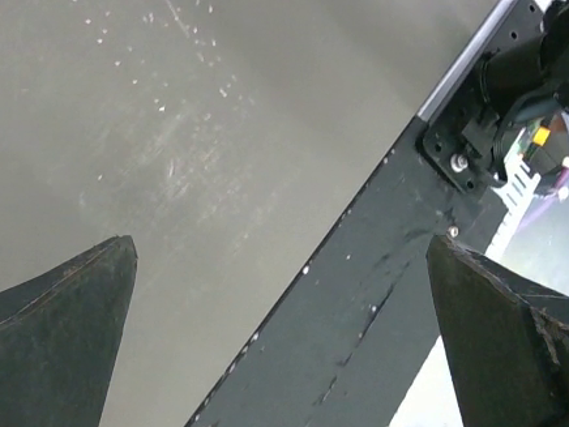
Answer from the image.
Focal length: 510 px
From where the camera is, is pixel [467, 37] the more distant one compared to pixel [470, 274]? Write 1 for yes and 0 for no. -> 1
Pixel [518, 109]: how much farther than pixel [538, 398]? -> About 29.4 centimeters.
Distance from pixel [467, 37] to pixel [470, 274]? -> About 36.3 centimeters.
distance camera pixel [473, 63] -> About 40.8 centimeters.
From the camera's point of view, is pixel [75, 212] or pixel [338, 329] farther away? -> Pixel [338, 329].
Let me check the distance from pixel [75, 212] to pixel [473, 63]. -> About 32.1 centimeters.
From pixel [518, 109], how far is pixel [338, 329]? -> About 21.3 centimeters.
